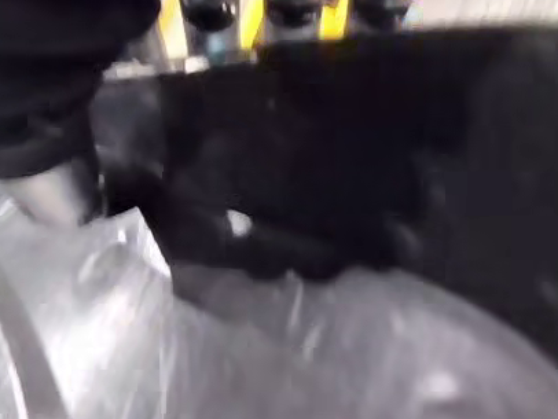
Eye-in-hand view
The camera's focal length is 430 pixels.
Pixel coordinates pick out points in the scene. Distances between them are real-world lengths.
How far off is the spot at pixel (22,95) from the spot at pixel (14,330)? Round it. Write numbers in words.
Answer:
nine centimetres
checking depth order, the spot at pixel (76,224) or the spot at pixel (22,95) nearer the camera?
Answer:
the spot at pixel (22,95)
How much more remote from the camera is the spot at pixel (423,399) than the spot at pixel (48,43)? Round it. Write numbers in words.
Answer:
seven centimetres
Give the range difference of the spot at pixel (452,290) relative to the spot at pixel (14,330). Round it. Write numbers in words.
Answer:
three centimetres
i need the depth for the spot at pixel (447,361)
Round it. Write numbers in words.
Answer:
twelve centimetres
